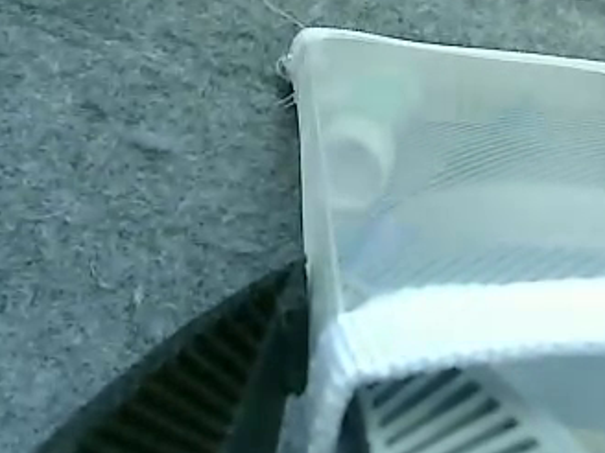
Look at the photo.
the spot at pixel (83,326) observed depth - 0.282 metres.
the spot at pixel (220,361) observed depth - 0.114 metres.
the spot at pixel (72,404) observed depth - 0.280 metres.
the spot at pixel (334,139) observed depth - 0.263 metres.
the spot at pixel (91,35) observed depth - 0.290 metres.
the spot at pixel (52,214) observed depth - 0.285 metres.
